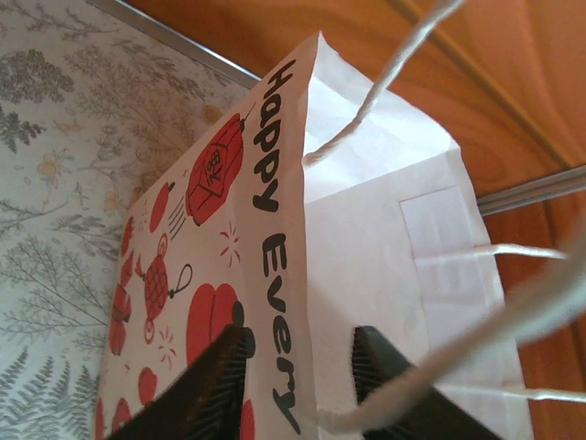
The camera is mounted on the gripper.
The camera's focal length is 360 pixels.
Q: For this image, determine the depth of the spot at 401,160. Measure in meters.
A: Around 0.224 m.
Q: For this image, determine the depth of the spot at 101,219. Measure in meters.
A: Around 0.320 m.
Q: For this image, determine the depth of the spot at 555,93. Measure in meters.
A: Around 0.525 m.
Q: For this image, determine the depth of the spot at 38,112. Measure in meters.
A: Around 0.310 m.
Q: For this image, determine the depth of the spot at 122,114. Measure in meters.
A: Around 0.356 m.
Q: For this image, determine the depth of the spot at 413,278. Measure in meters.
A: Around 0.230 m.
